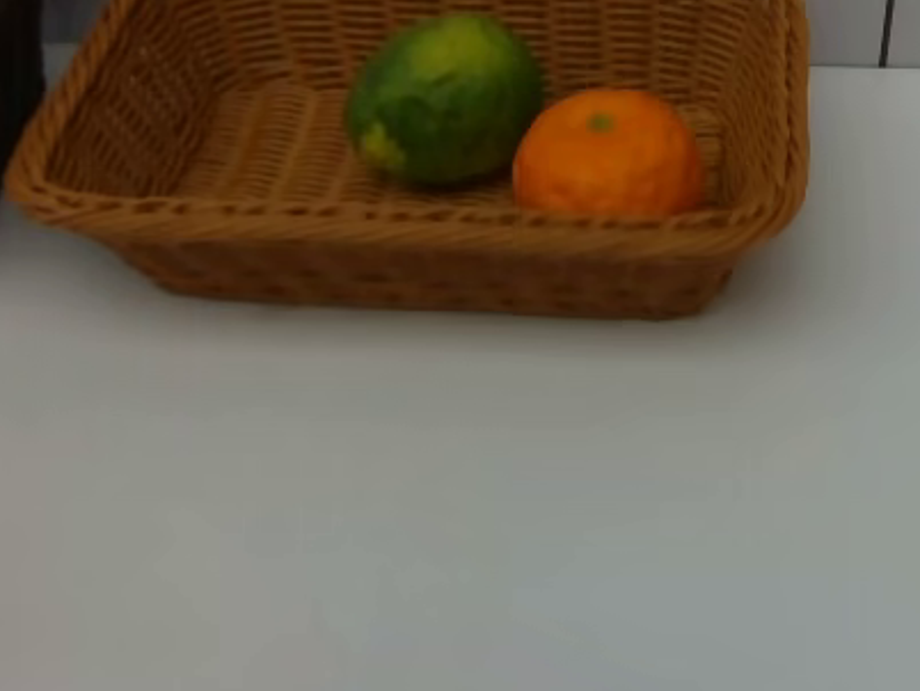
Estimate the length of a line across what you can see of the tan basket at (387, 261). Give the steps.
Actual span ~ 29.9 cm
Edge pixels: (32, 119), (808, 142)
Span in the image = sqrt((808 - 32)**2 + (142 - 119)**2) = 776 px
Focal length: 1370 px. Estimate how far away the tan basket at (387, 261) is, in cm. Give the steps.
Depth = focal length * actual span / span in the image = 1370 * 29.9 / 776 = 52.8 cm
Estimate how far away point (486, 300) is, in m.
0.549
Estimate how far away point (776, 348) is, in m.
0.548
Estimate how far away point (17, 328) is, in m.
0.561
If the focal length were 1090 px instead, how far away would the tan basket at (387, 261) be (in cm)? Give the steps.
Depth = focal length * actual span / span in the image = 1090 * 29.9 / 776 = 42.0 cm
